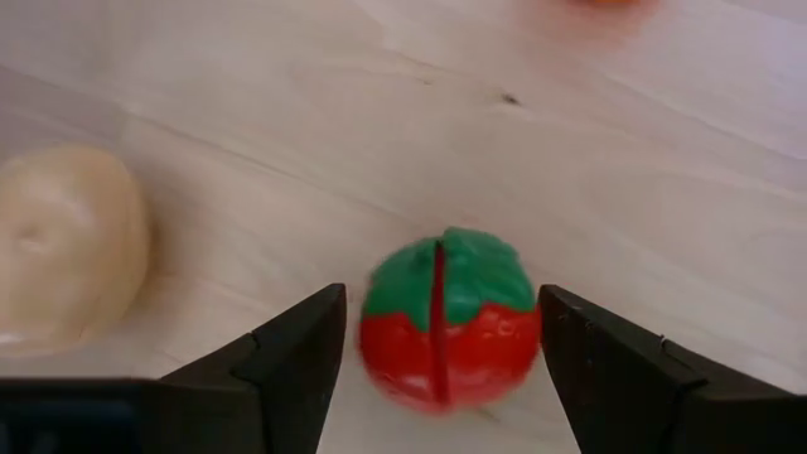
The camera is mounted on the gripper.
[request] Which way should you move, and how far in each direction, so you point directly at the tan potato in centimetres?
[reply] left 9.4 centimeters / up 2.2 centimeters
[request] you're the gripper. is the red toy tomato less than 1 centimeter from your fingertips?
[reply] no
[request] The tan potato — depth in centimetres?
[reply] 10.2 centimeters
